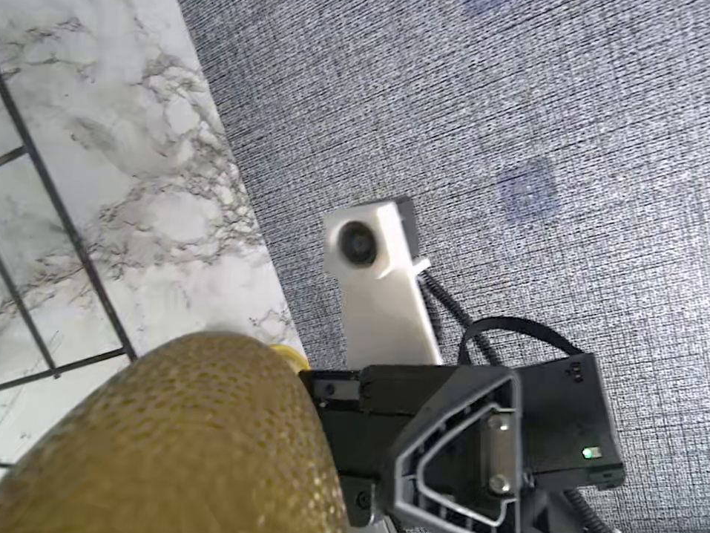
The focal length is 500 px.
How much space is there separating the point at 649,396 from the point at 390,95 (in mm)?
485

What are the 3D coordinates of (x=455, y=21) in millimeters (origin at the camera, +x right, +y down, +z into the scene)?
(116, -264, 595)

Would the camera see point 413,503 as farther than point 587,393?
No

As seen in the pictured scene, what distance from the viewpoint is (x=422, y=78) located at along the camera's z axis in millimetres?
621

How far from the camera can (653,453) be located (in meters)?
0.656

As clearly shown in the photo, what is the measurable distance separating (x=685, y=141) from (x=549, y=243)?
0.556 feet

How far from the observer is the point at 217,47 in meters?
0.683

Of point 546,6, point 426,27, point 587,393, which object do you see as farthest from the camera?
point 426,27

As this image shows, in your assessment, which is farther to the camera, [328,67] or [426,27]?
[328,67]

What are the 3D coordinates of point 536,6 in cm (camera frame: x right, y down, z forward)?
(19.9, -26.7, 56.9)

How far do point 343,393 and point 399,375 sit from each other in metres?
0.030

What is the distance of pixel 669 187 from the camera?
1.888ft

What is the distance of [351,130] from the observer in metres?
0.662

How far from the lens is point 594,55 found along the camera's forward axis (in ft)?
1.853

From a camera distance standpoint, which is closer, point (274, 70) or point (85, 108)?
point (85, 108)

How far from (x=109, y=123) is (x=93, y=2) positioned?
11.3 centimetres

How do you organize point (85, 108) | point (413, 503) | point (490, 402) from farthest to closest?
point (85, 108) → point (490, 402) → point (413, 503)

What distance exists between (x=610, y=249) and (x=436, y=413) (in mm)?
527

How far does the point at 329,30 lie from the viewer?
638 millimetres

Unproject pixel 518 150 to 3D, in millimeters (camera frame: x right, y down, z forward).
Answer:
(195, -129, 611)

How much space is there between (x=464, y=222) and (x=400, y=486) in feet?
1.734

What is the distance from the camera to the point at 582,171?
597mm

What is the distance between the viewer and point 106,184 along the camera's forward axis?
0.443 m
